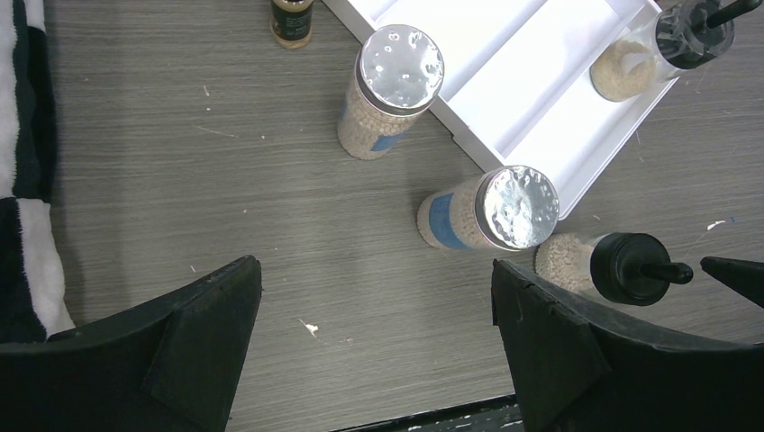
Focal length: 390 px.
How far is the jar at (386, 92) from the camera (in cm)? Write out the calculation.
Real size ≈ 5.3 cm
Edge pixels: (351, 82), (429, 105)
Size in the image = sqrt((429 - 351)^2 + (105 - 82)^2) = 81 px
Depth = focal length * real size / size in the image = 390 * 5.3 / 81 = 25.5 cm
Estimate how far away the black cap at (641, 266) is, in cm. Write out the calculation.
Real size ≈ 5.9 cm
Edge pixels: (641, 234), (641, 305)
Size in the image = 305 - 234 = 71 px
Depth = focal length * real size / size in the image = 390 * 5.9 / 71 = 32.4 cm
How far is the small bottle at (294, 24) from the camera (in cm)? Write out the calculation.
Real size ≈ 3.6 cm
Edge pixels: (270, 24), (310, 24)
Size in the image = 310 - 270 = 40 px
Depth = focal length * real size / size in the image = 390 * 3.6 / 40 = 35.1 cm
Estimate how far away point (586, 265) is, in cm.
36.2
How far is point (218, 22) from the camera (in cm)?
37.0
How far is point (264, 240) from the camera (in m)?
0.366
